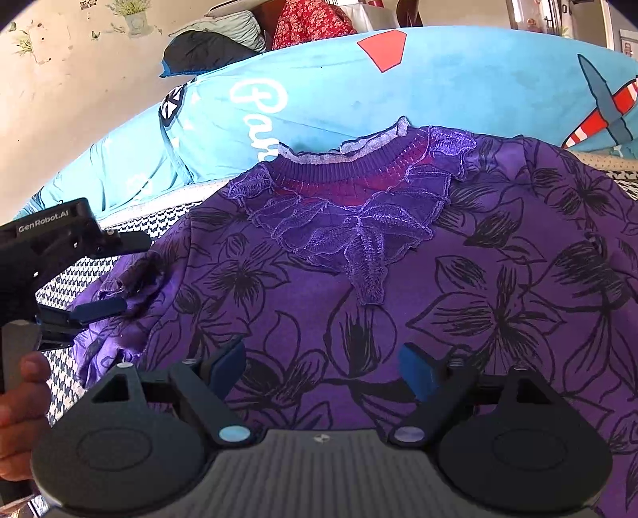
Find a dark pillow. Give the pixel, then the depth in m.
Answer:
(203, 52), 1.030 m

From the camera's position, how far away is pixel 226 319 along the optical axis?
22.4 centimetres

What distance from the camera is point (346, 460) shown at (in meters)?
0.049

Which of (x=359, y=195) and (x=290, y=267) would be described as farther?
(x=359, y=195)

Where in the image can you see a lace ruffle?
[351,215]

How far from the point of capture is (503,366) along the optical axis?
0.140 meters

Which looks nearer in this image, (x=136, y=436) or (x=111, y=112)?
(x=136, y=436)

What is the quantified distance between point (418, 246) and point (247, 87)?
0.310 meters

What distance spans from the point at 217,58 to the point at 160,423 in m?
1.550

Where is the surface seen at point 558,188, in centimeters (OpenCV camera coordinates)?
(21.0, -7.8, 19.3)

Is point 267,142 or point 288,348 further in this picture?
point 267,142

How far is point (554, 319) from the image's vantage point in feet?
0.473

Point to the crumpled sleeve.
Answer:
(135, 279)

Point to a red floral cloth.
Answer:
[311, 20]

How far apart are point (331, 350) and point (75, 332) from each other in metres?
0.219

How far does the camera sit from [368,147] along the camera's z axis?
30.2cm

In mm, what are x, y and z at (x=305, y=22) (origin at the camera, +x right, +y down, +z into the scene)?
(-65, -1053, 888)

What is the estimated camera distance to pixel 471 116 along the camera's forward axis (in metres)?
0.277

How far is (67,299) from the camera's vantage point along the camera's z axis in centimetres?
36.5

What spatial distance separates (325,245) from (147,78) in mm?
1698

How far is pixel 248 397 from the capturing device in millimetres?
174
